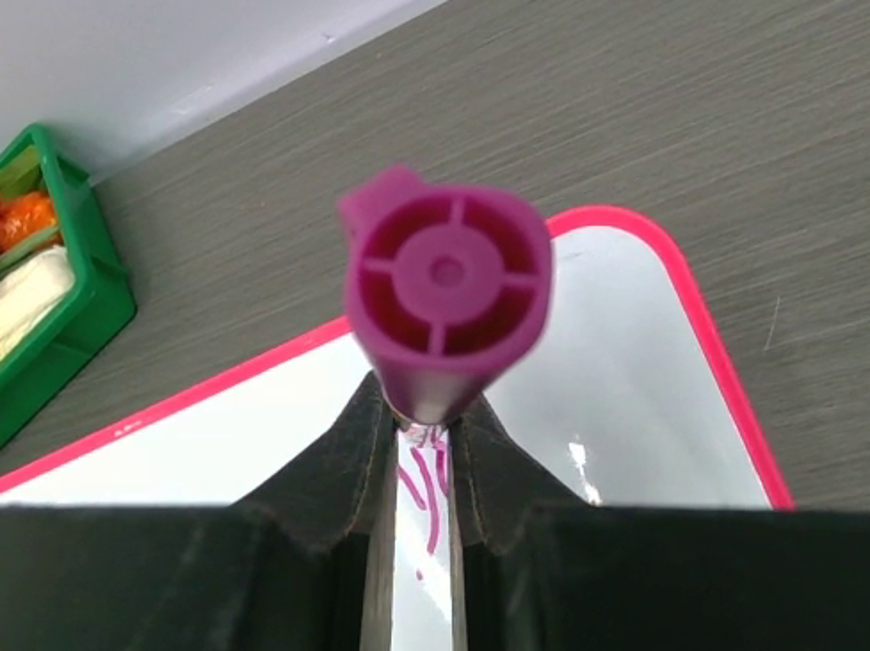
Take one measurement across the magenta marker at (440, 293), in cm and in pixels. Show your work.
Actual size ≈ 1.7 cm
Edge pixels: (345, 300), (551, 286)
Size in pixels = √((551 - 345)² + (300 - 286)²) = 206 px
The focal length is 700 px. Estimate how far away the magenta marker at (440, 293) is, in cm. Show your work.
Depth = focal length · actual size / size in pixels = 700 · 1.7 / 206 = 5.8 cm
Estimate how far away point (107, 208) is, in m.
0.637
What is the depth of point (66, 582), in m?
0.032
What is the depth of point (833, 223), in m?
0.333
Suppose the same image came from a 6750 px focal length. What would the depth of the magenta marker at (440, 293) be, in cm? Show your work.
Depth = focal length · actual size / size in pixels = 6750 · 1.7 / 206 = 55.7 cm
